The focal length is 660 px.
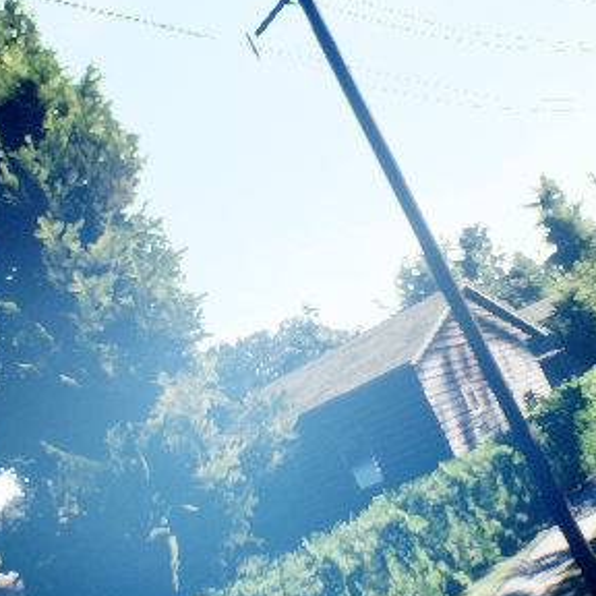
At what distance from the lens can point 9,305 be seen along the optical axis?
15905mm

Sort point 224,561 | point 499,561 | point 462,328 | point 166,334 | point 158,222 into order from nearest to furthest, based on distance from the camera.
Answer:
point 462,328, point 499,561, point 224,561, point 166,334, point 158,222

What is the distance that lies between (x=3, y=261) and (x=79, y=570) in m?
8.87

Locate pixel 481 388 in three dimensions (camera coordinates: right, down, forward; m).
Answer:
(5.44, 2.72, 19.96)

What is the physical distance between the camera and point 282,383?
946 inches

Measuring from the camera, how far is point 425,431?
16.9 m

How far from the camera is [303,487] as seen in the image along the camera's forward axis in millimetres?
18699

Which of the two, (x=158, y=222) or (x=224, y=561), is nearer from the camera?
(x=224, y=561)

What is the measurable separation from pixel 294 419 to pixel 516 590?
7638mm

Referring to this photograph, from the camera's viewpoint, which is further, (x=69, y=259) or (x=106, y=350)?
(x=69, y=259)

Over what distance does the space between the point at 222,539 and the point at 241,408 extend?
4731 millimetres

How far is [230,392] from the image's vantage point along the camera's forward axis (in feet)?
55.6

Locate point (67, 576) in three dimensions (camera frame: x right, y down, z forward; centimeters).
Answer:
(-557, 671, 1548)

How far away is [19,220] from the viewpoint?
17.7 m

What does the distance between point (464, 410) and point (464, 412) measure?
0.27 ft

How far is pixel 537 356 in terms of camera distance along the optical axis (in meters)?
62.7

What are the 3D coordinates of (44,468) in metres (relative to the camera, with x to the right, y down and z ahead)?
(-6.88, 4.64, 17.49)

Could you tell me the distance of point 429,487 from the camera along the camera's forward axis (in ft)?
40.0

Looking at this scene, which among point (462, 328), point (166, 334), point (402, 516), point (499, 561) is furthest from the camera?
point (166, 334)

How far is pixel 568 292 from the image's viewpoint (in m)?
31.2

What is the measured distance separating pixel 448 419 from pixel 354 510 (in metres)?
3.67

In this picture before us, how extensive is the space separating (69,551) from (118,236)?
840 centimetres

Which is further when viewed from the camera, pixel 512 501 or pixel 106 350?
pixel 106 350
